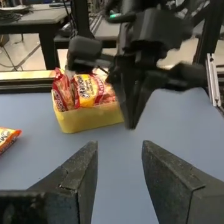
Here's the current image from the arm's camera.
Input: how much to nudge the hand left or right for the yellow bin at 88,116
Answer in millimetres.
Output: Left: 43 mm
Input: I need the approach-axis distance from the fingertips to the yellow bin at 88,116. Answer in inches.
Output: 13.0 in
